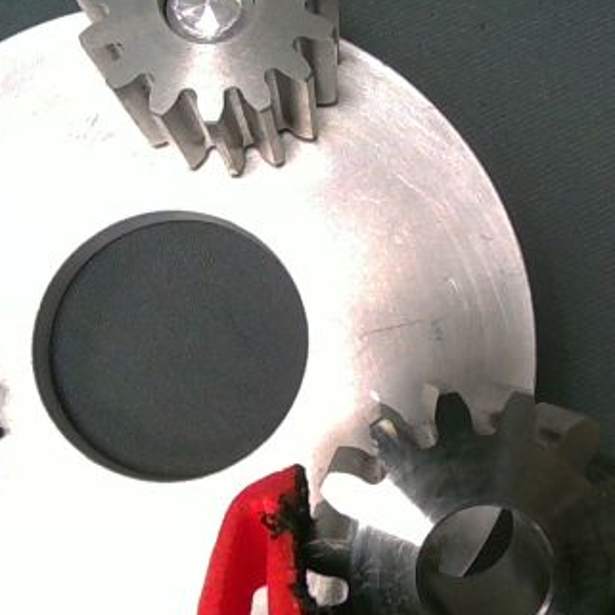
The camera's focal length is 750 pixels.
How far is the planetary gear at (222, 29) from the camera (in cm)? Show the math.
Actual size ≈ 3.9 cm
Edges: (87, 29), (338, 29)
Apparent size = 338 − 87 = 251 px
Depth = focal length × actual size ÷ apparent size = 750 × 3.9 ÷ 251 = 11.7 cm
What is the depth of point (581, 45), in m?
0.158
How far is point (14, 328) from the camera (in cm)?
13.4
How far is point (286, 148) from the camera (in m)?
0.142
